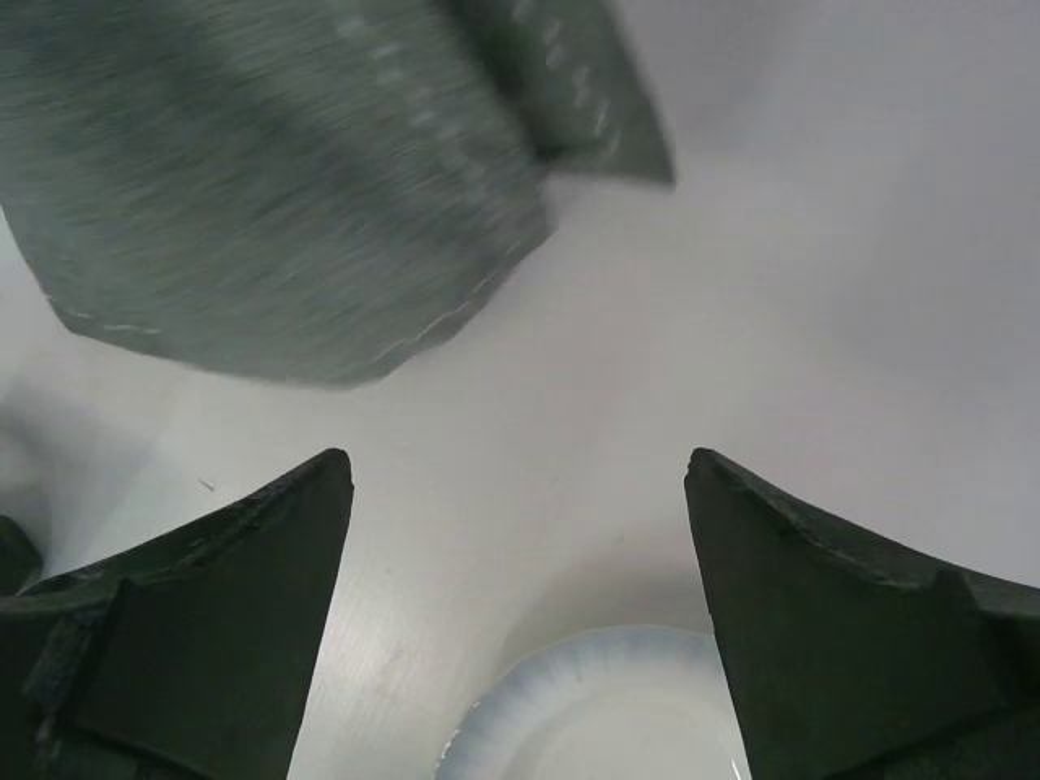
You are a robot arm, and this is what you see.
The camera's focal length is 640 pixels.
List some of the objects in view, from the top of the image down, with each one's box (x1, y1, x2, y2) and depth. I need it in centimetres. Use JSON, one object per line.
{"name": "dark green object", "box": [0, 515, 42, 596], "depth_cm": 32.2}
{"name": "white plate", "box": [436, 626, 751, 780], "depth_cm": 31.3}

